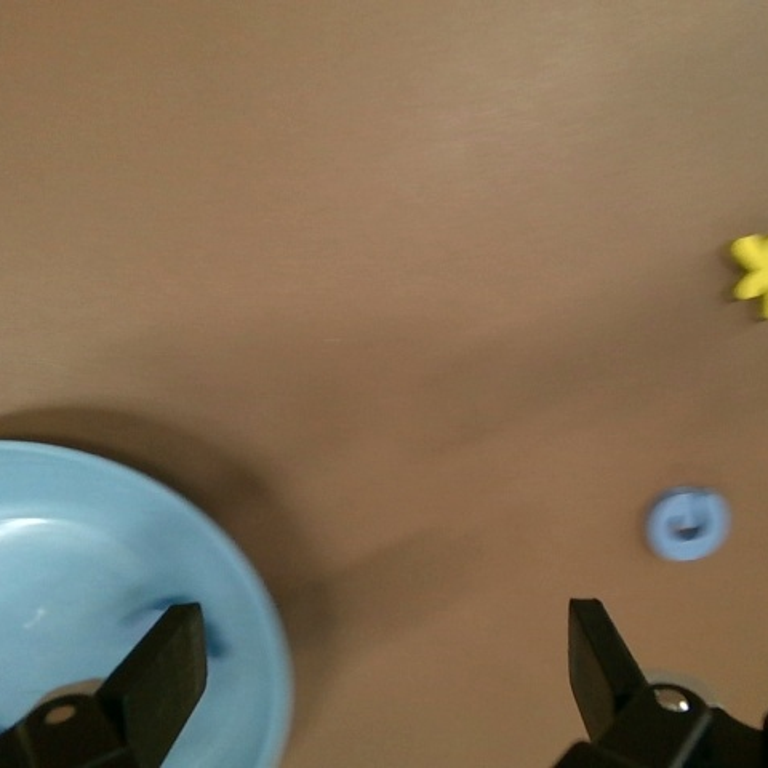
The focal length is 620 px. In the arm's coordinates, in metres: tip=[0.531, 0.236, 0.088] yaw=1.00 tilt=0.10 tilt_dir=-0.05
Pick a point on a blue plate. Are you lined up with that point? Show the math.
Blue plate: pixel (52, 552)
Going straight down, the gripper lands at: (387, 486)
Error right in the picture ~ -0.134 m
Error up in the picture ~ -0.022 m
Picture right, in the arm's axes = (cos(yaw), sin(yaw)) = (cos(1.00), sin(1.00)) = (0.540, 0.841)
Picture up, in the arm's axes = (-sin(yaw), cos(yaw)) = (-0.841, 0.540)
Move = error right * picture right + error up * picture up = -0.134 * (0.540, 0.841) + (-0.022) * (-0.841, 0.540) = (-0.054, -0.125) m
New position = tip + move = (0.531, 0.236) + (-0.054, -0.125) = (0.477, 0.111) m
Length of the move = sqrt((-0.054)**2 + (-0.125)**2) = 0.136 m
Lined up (within 0.02 m)? 0.136 >= 0.02, so no
